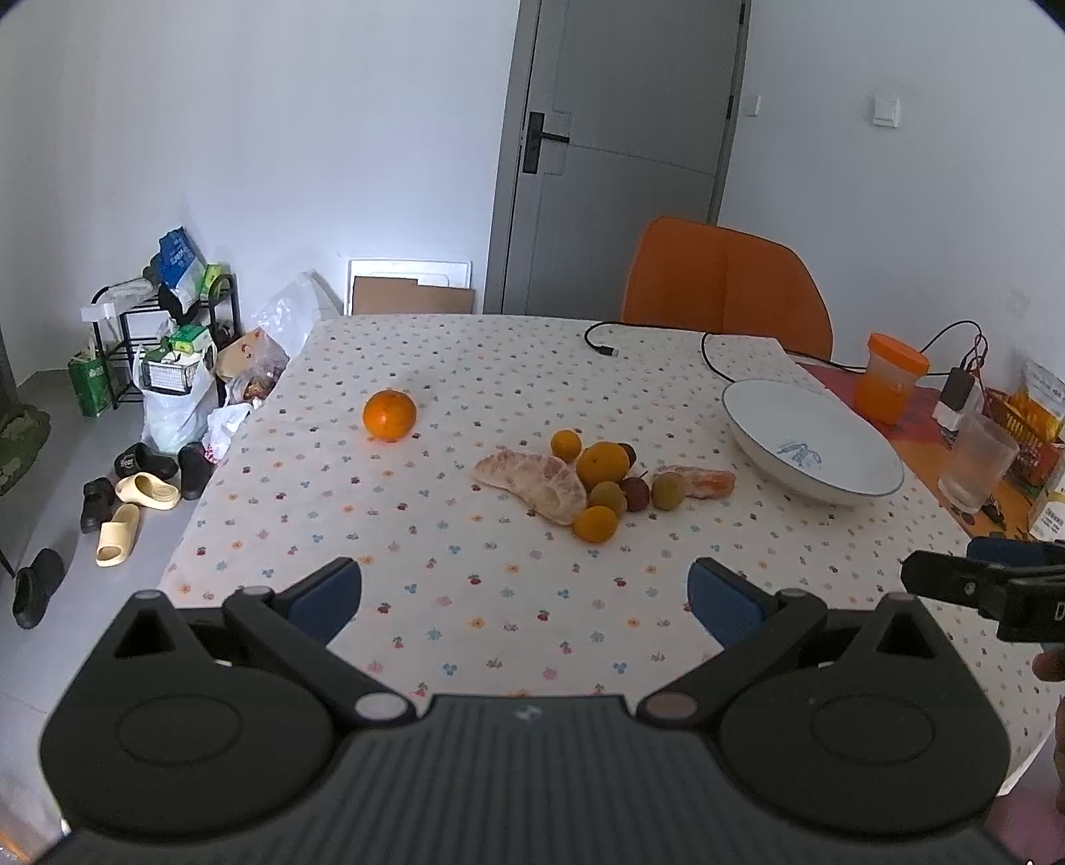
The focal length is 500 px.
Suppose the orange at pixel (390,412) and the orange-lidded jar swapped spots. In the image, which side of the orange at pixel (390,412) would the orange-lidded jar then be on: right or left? left
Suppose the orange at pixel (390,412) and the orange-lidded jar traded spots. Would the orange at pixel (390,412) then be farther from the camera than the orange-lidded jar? yes
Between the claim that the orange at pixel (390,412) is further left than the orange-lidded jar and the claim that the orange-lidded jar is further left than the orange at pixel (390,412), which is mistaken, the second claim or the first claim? the second claim
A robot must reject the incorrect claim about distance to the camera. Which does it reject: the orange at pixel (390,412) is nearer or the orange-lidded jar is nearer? the orange-lidded jar is nearer
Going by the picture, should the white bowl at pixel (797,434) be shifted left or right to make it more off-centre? right
